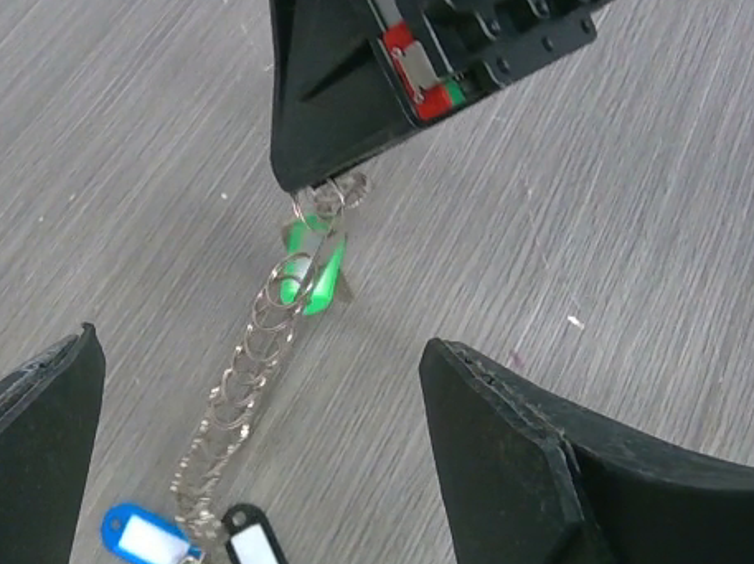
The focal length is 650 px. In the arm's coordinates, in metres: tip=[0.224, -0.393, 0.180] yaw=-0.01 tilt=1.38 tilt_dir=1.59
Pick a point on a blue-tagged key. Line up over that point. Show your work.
Blue-tagged key: at (146, 540)
Where the gripper would land: (321, 491)
Gap right in the picture ≈ -0.078 m
Gap up in the picture ≈ -0.019 m
Picture right, in the arm's axes = (cos(yaw), sin(yaw)) = (cos(-0.01), sin(-0.01)) = (1.000, -0.010)
Picture up, in the arm's axes = (-sin(yaw), cos(yaw)) = (0.010, 1.000)
Move = gap right · picture right + gap up · picture up = -0.078 · (1.000, -0.010) + (-0.019) · (0.010, 1.000) = (-0.078, -0.018) m
Target = tip + move = (0.224, -0.393) + (-0.078, -0.018) = (0.146, -0.411) m
Distance to move = √((-0.078)² + (-0.018)²) = 0.080 m
Lined up before the move (within 0.02 m)? 0.080 ≥ 0.02, so no
